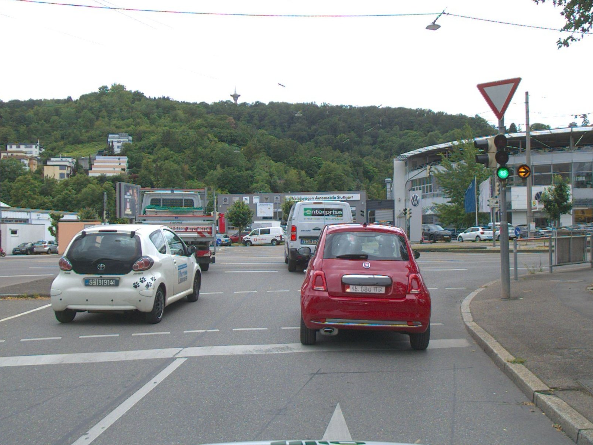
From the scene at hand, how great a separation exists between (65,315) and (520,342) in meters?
6.27

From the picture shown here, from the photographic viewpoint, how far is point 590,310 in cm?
927

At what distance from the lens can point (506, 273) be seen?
17835 millimetres

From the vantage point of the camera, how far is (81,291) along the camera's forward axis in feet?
27.6

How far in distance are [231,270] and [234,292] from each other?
491 centimetres

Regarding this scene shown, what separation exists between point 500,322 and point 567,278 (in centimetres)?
666

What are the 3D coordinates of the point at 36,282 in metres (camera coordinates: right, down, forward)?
(-6.10, 1.34, 13.93)

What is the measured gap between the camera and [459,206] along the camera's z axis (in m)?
75.3

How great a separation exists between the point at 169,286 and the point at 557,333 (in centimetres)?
558

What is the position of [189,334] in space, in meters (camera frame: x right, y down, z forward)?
(-1.47, 1.46, 8.17)

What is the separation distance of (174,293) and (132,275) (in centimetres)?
136

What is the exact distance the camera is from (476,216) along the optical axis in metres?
72.3

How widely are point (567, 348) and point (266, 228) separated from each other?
61.1 m

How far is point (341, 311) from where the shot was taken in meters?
6.86

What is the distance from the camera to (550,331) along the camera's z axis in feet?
25.9

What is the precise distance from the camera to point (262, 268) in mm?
18706

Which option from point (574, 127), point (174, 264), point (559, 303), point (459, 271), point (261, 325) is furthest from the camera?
point (574, 127)

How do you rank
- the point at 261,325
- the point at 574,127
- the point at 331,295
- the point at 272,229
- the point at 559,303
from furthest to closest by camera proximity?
1. the point at 574,127
2. the point at 272,229
3. the point at 559,303
4. the point at 261,325
5. the point at 331,295

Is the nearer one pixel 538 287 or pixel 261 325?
pixel 261 325

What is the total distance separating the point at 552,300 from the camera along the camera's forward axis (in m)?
10.7

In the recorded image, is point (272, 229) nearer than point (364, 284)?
No

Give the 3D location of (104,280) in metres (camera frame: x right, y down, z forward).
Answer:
(-2.73, 0.78, 8.45)

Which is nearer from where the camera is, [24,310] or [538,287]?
[24,310]
